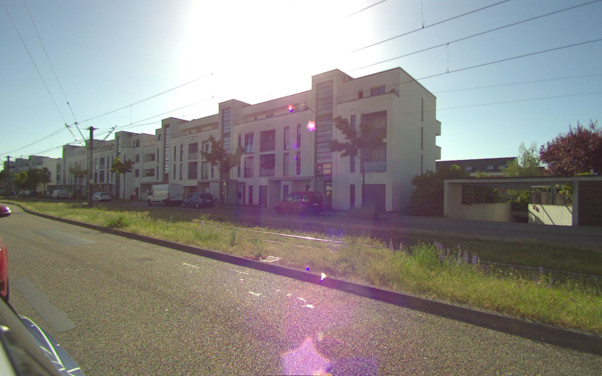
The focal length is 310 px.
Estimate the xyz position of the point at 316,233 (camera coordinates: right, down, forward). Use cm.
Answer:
(77, 175, 1207)

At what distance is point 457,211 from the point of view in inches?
870

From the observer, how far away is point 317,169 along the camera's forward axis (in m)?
31.3

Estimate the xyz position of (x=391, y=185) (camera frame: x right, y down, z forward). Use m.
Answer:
(7.94, -0.17, 26.11)

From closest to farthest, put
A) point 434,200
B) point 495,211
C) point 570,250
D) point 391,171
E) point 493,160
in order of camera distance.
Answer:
1. point 570,250
2. point 434,200
3. point 391,171
4. point 495,211
5. point 493,160

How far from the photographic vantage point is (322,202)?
22.8 meters

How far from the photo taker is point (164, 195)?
34876 millimetres

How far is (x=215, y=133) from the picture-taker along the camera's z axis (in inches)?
1662

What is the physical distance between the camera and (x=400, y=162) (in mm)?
27422

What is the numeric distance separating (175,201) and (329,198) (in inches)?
686

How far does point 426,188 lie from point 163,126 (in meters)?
43.5

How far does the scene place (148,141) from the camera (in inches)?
2378

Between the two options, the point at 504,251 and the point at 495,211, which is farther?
the point at 495,211

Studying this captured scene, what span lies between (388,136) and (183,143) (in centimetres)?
3283

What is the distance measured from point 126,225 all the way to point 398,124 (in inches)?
891

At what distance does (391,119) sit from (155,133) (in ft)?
147

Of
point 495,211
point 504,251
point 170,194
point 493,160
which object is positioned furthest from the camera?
point 493,160

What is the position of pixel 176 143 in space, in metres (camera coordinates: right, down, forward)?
(-18.59, -6.55, 48.68)

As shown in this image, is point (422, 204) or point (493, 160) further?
point (493, 160)

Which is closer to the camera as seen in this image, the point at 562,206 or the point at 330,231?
the point at 330,231

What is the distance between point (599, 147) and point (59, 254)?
28.5m

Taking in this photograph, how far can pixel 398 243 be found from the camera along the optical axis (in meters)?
9.64

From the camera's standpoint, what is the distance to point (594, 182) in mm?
15921
